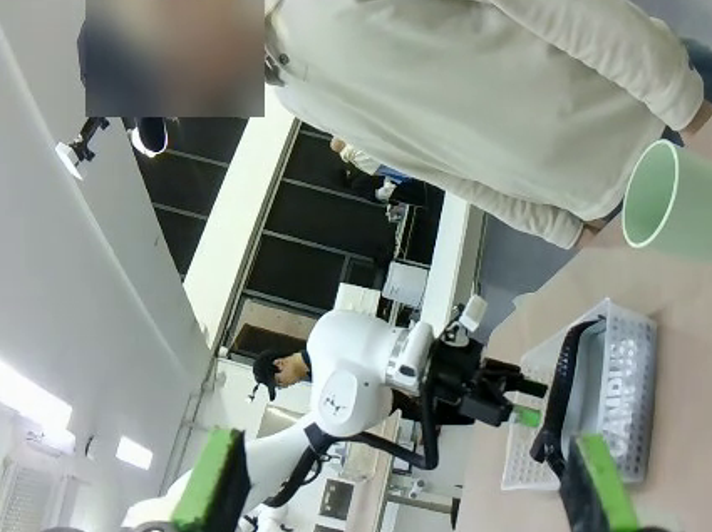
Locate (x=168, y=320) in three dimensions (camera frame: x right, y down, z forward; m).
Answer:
(-1.377, 0.402, 4.304)

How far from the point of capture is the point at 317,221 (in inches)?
231.31

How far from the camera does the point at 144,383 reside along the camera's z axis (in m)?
4.093

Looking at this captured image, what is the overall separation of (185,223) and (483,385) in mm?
5026

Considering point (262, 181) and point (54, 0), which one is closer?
point (54, 0)

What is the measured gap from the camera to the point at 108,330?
3330 mm

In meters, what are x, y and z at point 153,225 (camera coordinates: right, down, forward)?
(-1.275, -0.254, 3.669)

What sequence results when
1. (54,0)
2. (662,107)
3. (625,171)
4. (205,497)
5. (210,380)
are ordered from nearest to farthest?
1. (205,497)
2. (662,107)
3. (625,171)
4. (54,0)
5. (210,380)

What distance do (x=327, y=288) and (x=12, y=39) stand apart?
4319mm

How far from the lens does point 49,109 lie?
225.4 centimetres

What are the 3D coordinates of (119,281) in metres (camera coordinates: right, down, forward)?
(-1.379, 0.096, 3.366)

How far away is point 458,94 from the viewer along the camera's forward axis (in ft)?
2.607

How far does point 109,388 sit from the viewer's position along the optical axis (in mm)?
3512

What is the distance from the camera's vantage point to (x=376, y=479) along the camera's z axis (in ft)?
8.270

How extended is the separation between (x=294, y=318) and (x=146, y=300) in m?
2.250

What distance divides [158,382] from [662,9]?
13.339ft

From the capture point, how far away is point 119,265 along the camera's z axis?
3313mm

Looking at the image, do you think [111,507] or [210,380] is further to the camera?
[210,380]

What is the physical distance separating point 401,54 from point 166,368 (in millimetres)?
4165

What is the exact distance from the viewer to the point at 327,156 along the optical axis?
580.0 cm

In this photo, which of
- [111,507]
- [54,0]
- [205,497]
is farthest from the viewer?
[111,507]

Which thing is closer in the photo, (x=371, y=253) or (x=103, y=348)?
(x=103, y=348)

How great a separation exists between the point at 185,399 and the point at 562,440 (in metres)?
4.875
